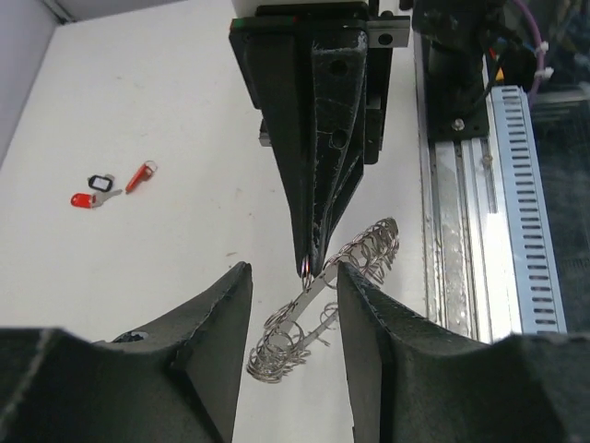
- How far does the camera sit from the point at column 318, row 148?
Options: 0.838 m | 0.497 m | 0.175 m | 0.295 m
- 0.175 m
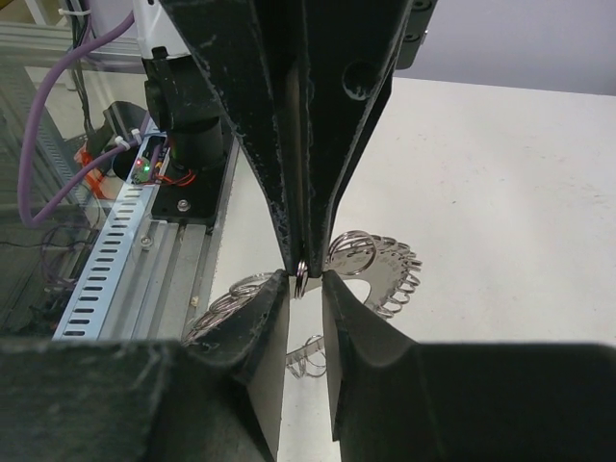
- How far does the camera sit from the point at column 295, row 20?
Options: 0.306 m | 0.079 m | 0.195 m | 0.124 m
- 0.079 m
